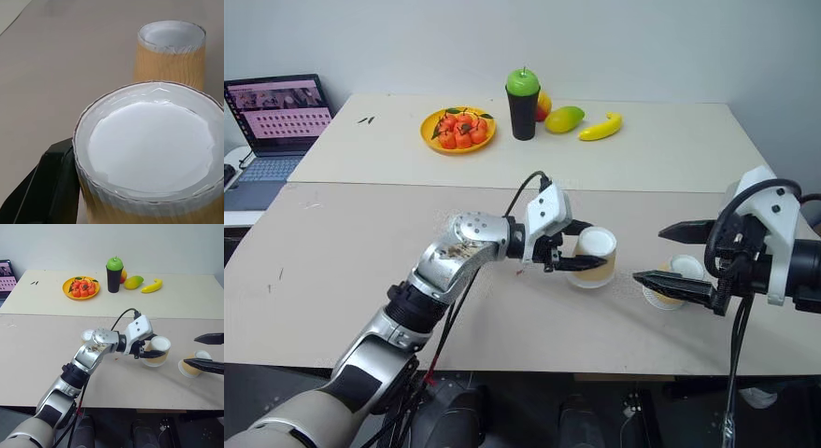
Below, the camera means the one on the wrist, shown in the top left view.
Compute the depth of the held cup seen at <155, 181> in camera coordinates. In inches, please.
Roughly 2.9 inches from the viewpoint.
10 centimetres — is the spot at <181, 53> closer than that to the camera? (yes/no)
no
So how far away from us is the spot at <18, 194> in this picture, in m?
0.068 metres or so.
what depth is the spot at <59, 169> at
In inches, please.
Roughly 3.0 inches from the viewpoint.
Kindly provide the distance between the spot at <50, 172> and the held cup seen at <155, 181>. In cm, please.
That's roughly 2.9 centimetres.
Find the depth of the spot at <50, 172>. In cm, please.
Maybe 7.5 centimetres.
